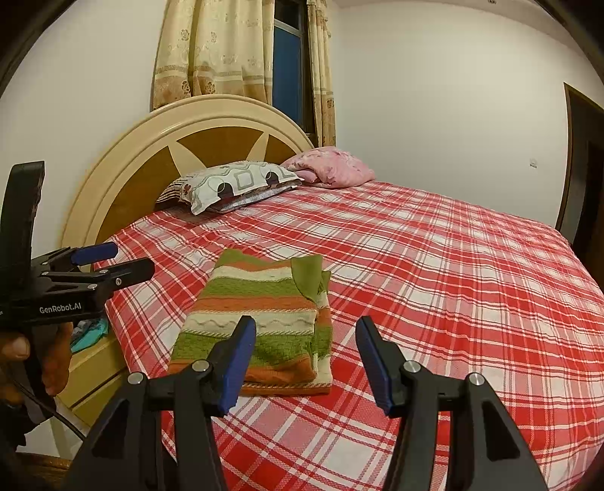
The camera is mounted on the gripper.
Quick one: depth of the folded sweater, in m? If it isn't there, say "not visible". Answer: 0.320 m.
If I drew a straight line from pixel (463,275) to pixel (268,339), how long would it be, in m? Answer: 0.490 m.
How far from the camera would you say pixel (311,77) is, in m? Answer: 1.420 m.
